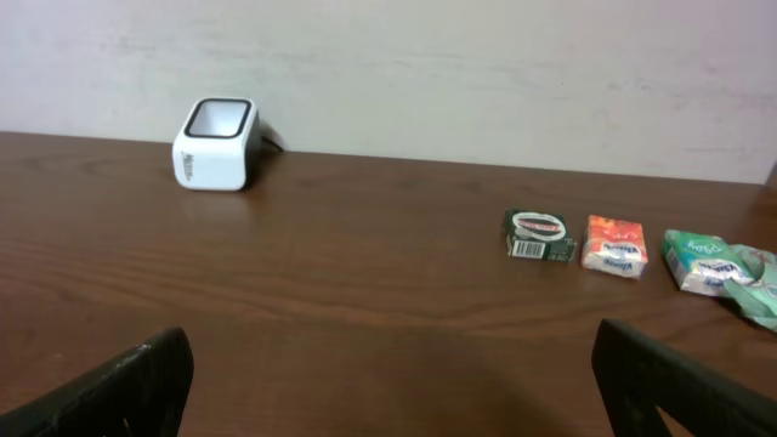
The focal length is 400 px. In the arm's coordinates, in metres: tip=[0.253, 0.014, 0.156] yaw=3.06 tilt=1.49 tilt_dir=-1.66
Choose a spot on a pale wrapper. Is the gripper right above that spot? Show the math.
Pale wrapper: at (759, 291)
Spot straight below the gripper: below the image
Offset right in the image ≈ 0.333 m
Offset up in the image ≈ 0.204 m
Image right, in the arm's axes = (cos(yaw), sin(yaw)) = (cos(3.06), sin(3.06)) = (-0.997, 0.082)
Image up, in the arm's axes = (-sin(yaw), cos(yaw)) = (-0.082, -0.997)
Move = offset right * image right + offset up * image up = 0.333 * (-0.997, 0.082) + 0.204 * (-0.082, -0.997) = (-0.349, -0.176) m
New position = tip + move = (0.253, 0.014) + (-0.349, -0.176) = (-0.096, -0.162) m
Distance to move = sqrt((-0.349)^2 + (-0.176)^2) = 0.391 m
Lined up (within 0.02 m)? 0.391 >= 0.02, so no
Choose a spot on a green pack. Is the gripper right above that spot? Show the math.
Green pack: at (540, 237)
Spot straight below the gripper: below the image
Offset right in the image ≈ 0.161 m
Offset up in the image ≈ 0.272 m
Image right, in the arm's axes = (cos(yaw), sin(yaw)) = (cos(3.06), sin(3.06)) = (-0.997, 0.082)
Image up, in the arm's axes = (-sin(yaw), cos(yaw)) = (-0.082, -0.997)
Move = offset right * image right + offset up * image up = 0.161 * (-0.997, 0.082) + 0.272 * (-0.082, -0.997) = (-0.183, -0.258) m
New position = tip + move = (0.253, 0.014) + (-0.183, -0.258) = (0.070, -0.244) m
Distance to move = sqrt((-0.183)^2 + (-0.258)^2) = 0.316 m
Lined up (within 0.02 m)? 0.316 >= 0.02, so no
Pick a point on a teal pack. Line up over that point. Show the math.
Teal pack: at (698, 260)
Spot straight below the gripper: below the image
Offset right in the image ≈ 0.301 m
Offset up in the image ≈ 0.238 m
Image right, in the arm's axes = (cos(yaw), sin(yaw)) = (cos(3.06), sin(3.06)) = (-0.997, 0.082)
Image up, in the arm's axes = (-sin(yaw), cos(yaw)) = (-0.082, -0.997)
Move = offset right * image right + offset up * image up = 0.301 * (-0.997, 0.082) + 0.238 * (-0.082, -0.997) = (-0.320, -0.213) m
New position = tip + move = (0.253, 0.014) + (-0.320, -0.213) = (-0.067, -0.199) m
Distance to move = sqrt((-0.320)^2 + (-0.213)^2) = 0.384 m
Lined up to begin with (within 0.02 m)? 0.384 >= 0.02, so no
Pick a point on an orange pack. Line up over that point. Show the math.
Orange pack: at (613, 247)
Spot straight below the gripper: below the image
Offset right in the image ≈ 0.233 m
Offset up in the image ≈ 0.264 m
Image right, in the arm's axes = (cos(yaw), sin(yaw)) = (cos(3.06), sin(3.06)) = (-0.997, 0.082)
Image up, in the arm's axes = (-sin(yaw), cos(yaw)) = (-0.082, -0.997)
Move = offset right * image right + offset up * image up = 0.233 * (-0.997, 0.082) + 0.264 * (-0.082, -0.997) = (-0.254, -0.244) m
New position = tip + move = (0.253, 0.014) + (-0.254, -0.244) = (-0.001, -0.230) m
Distance to move = sqrt((-0.254)^2 + (-0.244)^2) = 0.352 m
Lined up to begin with (within 0.02 m)? 0.352 >= 0.02, so no
